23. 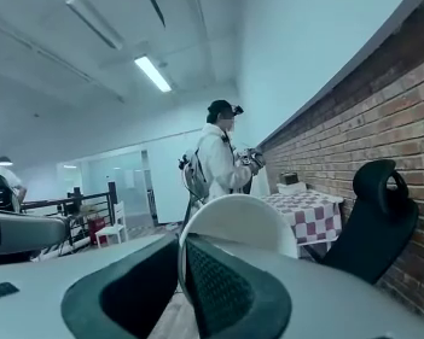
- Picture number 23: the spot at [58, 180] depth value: 4.1m
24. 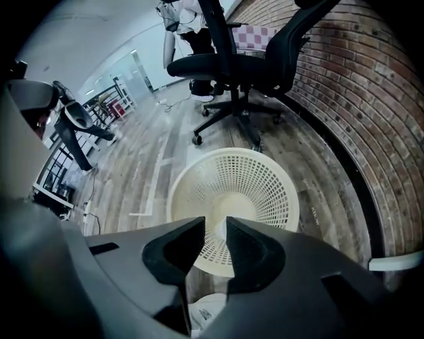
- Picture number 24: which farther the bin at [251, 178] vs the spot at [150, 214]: The spot at [150, 214]
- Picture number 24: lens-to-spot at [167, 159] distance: 0.7m
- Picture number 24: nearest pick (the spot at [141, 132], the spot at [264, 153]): The spot at [264, 153]
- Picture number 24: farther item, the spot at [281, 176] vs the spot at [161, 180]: The spot at [161, 180]
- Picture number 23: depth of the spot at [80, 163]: 4.5m
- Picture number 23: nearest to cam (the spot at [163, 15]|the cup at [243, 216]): The cup at [243, 216]
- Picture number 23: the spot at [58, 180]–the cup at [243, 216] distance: 5.9m
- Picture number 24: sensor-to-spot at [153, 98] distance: 2.1m
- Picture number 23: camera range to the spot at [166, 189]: 4.2m
